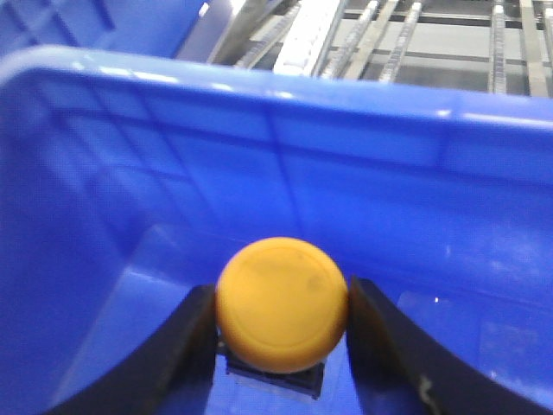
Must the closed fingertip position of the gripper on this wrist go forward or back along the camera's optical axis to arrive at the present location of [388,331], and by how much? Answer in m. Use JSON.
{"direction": "back", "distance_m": 0.031}

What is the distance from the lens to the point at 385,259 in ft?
0.839

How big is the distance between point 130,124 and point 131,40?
0.611 feet

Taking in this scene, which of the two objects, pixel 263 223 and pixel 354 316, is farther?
pixel 263 223

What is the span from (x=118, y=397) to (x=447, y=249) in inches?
7.57

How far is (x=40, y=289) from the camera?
24.7 cm

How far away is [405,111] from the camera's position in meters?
0.153

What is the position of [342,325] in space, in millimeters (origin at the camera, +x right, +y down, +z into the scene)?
(19, 35, 115)

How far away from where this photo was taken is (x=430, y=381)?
0.069 meters

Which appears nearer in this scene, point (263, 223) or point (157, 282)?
point (263, 223)

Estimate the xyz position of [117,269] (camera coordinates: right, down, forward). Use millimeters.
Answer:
(-113, 52, 309)

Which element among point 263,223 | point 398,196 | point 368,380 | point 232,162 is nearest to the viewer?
point 368,380

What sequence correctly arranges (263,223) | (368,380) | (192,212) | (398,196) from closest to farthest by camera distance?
(368,380), (398,196), (263,223), (192,212)

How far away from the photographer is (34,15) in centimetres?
27.6

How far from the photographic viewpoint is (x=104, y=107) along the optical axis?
21.4 cm

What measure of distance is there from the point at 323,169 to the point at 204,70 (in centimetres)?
6.8

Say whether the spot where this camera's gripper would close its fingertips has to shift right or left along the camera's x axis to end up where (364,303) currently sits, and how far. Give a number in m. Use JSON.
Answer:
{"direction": "right", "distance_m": 0.018}

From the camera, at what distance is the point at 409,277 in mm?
267

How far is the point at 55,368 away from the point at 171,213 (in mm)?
121

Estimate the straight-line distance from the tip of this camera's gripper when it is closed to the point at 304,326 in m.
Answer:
0.007

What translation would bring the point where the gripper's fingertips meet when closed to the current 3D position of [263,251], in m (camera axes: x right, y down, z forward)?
(-0.006, -0.016, 0.008)

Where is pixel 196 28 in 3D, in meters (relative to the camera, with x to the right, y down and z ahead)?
(-0.081, -0.178, 0.449)

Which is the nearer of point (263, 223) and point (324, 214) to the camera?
point (324, 214)

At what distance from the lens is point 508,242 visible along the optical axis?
0.646 feet

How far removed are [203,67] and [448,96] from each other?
99mm

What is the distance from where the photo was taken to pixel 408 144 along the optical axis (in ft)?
0.534

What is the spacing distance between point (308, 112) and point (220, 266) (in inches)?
6.63
